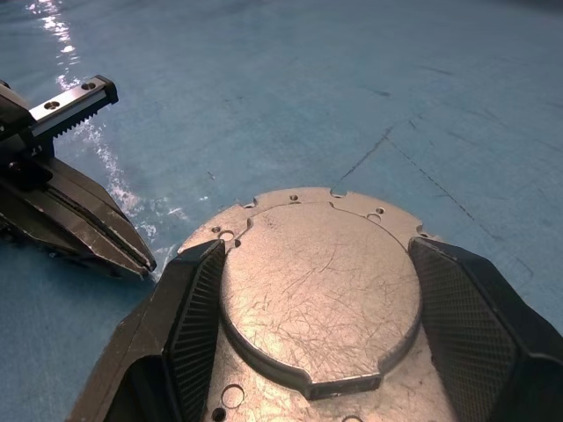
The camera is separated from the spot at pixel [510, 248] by 6.2 inches.
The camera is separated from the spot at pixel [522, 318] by 2.5 inches.
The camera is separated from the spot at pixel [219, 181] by 7.7 inches.
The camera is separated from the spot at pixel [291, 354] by 3.2 inches.
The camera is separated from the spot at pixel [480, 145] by 8.3 inches.
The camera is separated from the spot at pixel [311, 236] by 4.3 inches.
